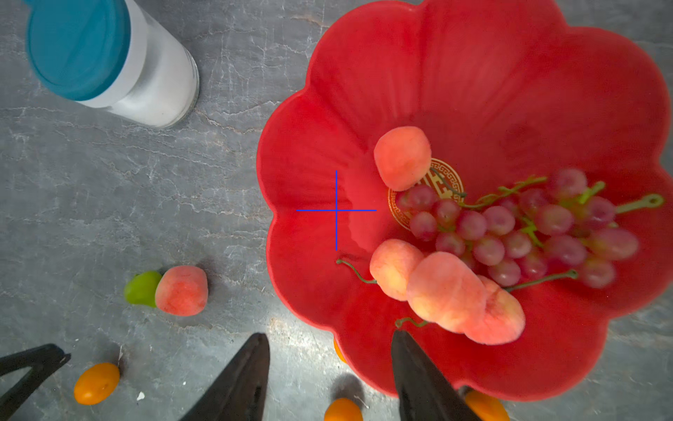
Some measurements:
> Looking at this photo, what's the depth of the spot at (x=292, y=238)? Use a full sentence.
From the viewpoint of this photo, the spot at (x=292, y=238) is 181 mm away.
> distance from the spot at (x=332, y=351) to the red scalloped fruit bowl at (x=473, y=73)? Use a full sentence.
The spot at (x=332, y=351) and the red scalloped fruit bowl at (x=473, y=73) sit about 241 mm from each other.
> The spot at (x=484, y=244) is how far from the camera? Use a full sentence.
The estimated depth of the spot at (x=484, y=244) from the camera is 150 mm.
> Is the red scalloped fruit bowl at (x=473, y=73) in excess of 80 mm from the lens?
yes
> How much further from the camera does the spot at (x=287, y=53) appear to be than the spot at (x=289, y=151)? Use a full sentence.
The difference in camera distance, the spot at (x=287, y=53) minus the spot at (x=289, y=151), is 41 mm.
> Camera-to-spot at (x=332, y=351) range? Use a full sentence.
Along the camera's viewing axis, the spot at (x=332, y=351) is 213 mm out.
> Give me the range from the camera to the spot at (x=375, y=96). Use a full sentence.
The spot at (x=375, y=96) sits 190 mm from the camera.
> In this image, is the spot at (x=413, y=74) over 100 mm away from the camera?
yes
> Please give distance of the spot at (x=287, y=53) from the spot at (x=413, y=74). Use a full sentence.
distance from the spot at (x=287, y=53) to the spot at (x=413, y=74) is roughly 118 mm
